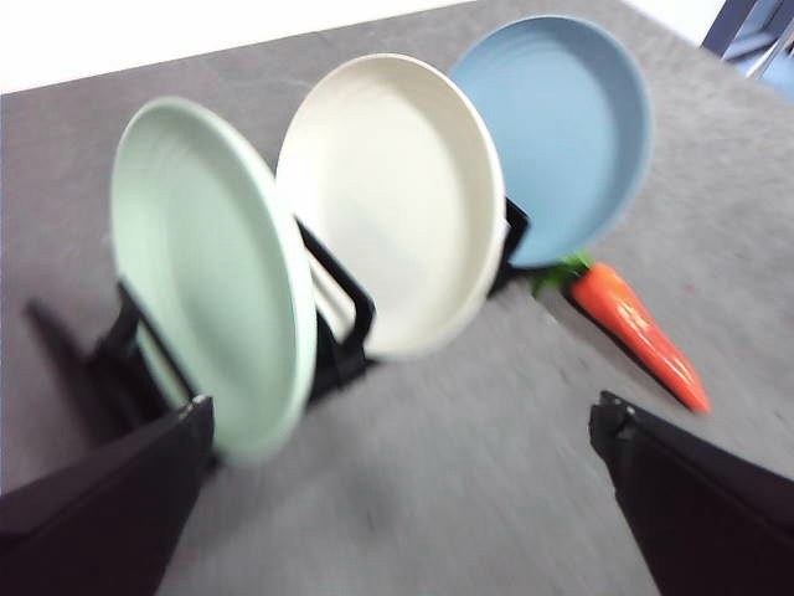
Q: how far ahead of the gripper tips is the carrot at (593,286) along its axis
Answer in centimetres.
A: 34.2 centimetres along the approach axis.
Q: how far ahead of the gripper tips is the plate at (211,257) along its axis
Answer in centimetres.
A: 21.9 centimetres along the approach axis.
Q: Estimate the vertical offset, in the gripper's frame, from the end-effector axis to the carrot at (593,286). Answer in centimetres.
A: Go 8.7 centimetres down.
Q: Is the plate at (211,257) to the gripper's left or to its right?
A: It's left for the plate at (211,257).
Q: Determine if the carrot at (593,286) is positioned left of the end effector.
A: no
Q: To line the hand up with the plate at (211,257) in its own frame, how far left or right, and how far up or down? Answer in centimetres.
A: It's 12.0 centimetres left and 2.6 centimetres down.
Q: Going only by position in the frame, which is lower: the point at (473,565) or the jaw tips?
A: The point at (473,565) is lower in the frame.
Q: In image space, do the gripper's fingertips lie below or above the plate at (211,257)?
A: In the image, the gripper's fingertips are below the plate at (211,257).
